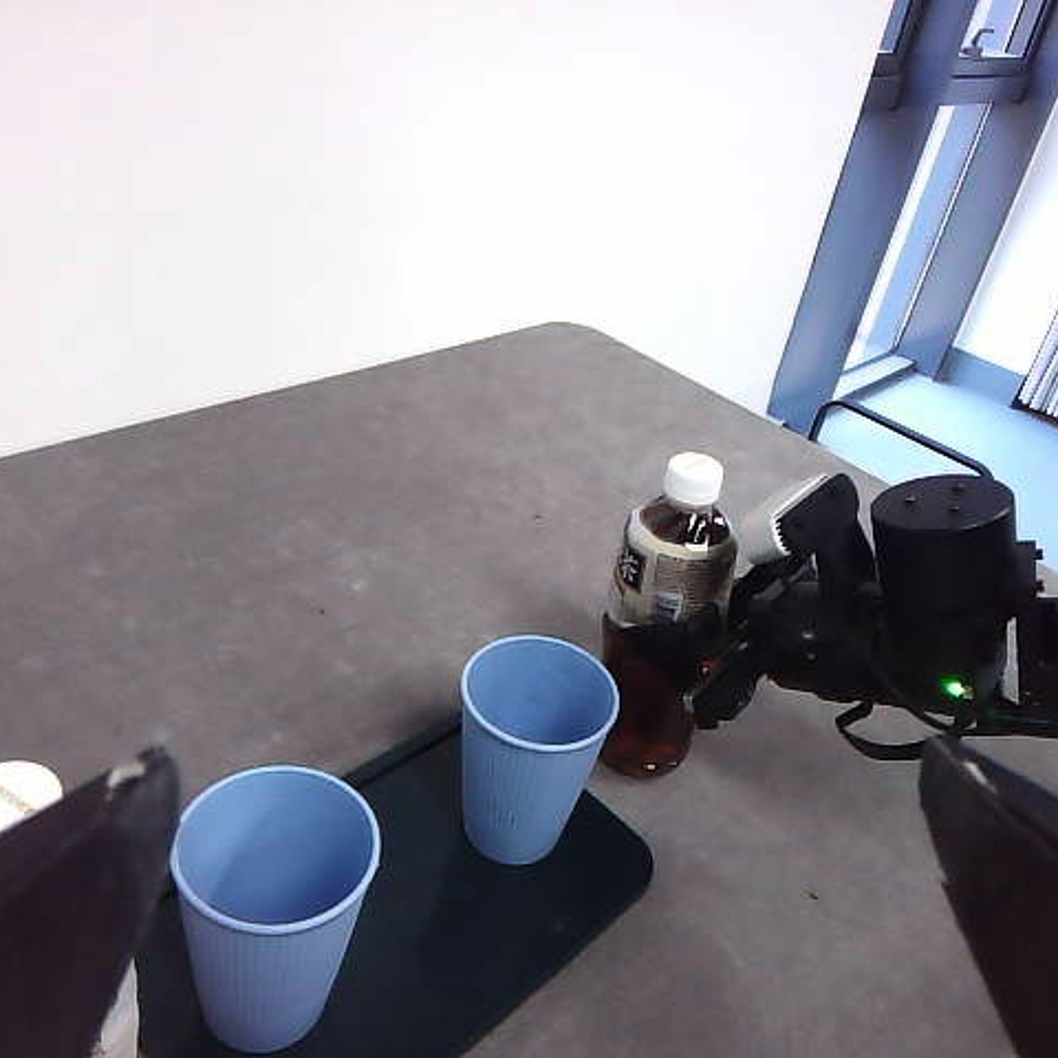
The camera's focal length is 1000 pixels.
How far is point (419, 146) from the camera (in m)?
0.951
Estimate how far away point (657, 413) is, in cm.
108.9
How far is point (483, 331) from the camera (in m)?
1.161
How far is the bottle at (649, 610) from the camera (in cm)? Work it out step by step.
True span ≈ 6.7 cm
Edges: (609, 602), (721, 626)
Span in pixels = √((721 − 609)² + (626 − 602)²) = 115 px
Depth = focal length × true span ÷ span in pixels = 1000 × 6.7 ÷ 115 = 58.3 cm
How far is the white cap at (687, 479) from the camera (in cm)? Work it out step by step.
True span ≈ 3.1 cm
Edges: (664, 479), (721, 479)
Span in pixels = 721 − 664 = 57 px
Depth = focal length × true span ÷ span in pixels = 1000 × 3.1 ÷ 57 = 54.4 cm
